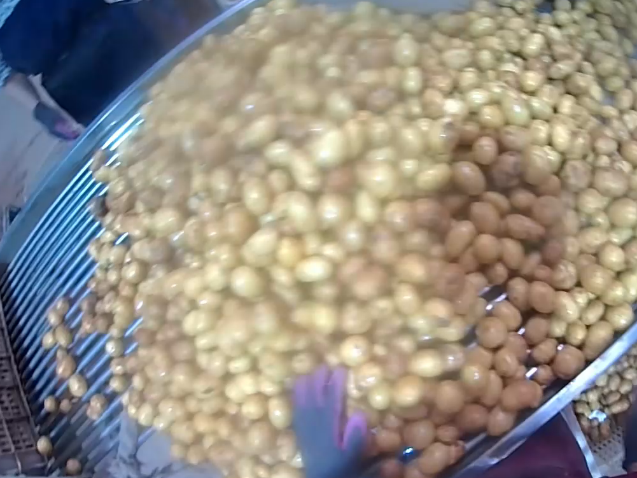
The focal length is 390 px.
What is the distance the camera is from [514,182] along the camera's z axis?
480 millimetres

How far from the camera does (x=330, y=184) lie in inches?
18.61

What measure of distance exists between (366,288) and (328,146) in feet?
0.579

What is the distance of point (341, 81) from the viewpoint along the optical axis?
21.98 inches

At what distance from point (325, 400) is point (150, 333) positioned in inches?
12.49

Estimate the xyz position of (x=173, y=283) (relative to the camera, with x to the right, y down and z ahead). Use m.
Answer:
(-0.223, 0.062, 0.565)

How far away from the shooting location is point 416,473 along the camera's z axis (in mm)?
432

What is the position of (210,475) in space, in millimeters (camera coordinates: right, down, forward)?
(-181, 345, 499)

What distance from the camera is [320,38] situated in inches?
23.20

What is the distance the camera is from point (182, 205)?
0.568 meters

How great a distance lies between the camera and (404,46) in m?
0.567

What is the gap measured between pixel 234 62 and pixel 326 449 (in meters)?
0.576

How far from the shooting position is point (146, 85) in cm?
73.6

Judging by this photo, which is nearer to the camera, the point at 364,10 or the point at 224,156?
the point at 224,156

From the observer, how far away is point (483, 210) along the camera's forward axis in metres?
0.480

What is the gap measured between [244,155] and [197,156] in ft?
0.216

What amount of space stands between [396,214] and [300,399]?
0.269 m

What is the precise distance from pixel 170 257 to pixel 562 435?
2.108ft

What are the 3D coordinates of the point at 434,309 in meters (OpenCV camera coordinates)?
(0.137, 0.083, 0.442)
